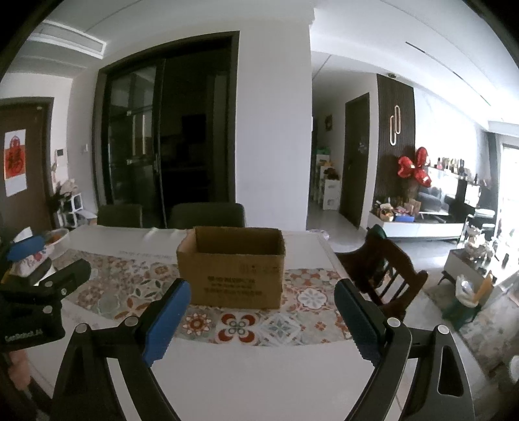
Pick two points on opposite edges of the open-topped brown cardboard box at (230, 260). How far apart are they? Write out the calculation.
Real size: about 20.8 cm
Opposite edges: (228, 308), (232, 226)
Apparent size = sqrt((232 - 228)^2 + (308 - 226)^2) = 82 px
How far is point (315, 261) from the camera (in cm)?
64.5
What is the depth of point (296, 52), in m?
1.164
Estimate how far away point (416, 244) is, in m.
2.209
